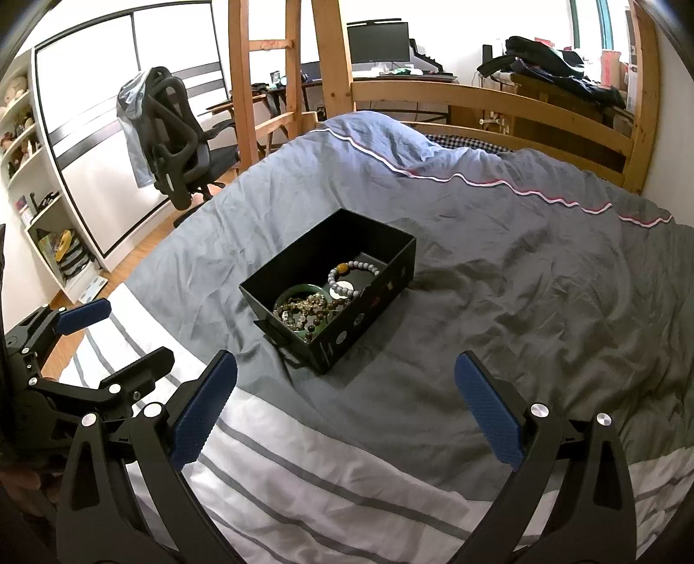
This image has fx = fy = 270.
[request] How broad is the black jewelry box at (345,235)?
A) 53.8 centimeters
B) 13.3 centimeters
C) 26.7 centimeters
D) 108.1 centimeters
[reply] B)
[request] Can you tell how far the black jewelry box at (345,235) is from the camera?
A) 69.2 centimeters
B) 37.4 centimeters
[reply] B)
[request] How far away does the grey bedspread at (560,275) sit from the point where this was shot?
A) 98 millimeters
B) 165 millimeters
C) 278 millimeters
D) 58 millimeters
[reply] C)
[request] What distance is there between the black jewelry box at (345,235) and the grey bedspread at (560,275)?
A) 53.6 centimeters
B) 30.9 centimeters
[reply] B)
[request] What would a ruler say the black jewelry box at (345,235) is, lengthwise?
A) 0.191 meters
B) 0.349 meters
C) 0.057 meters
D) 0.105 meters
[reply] A)
